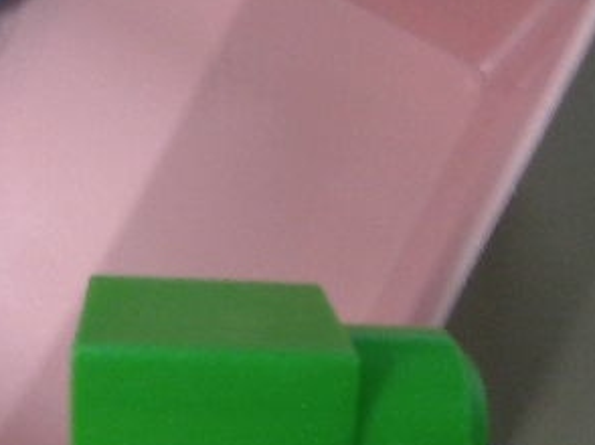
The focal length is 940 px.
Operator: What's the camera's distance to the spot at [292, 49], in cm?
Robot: The camera is 34.6 cm from the spot at [292, 49].
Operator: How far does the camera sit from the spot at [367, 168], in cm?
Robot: It's roughly 34.1 cm from the lens.
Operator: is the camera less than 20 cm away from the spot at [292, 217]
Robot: No.
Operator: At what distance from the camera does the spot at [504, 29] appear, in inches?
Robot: The camera is 12.2 in from the spot at [504, 29].
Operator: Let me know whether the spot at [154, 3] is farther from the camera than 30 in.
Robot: No.
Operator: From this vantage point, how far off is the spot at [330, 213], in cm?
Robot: The depth is 33.8 cm.
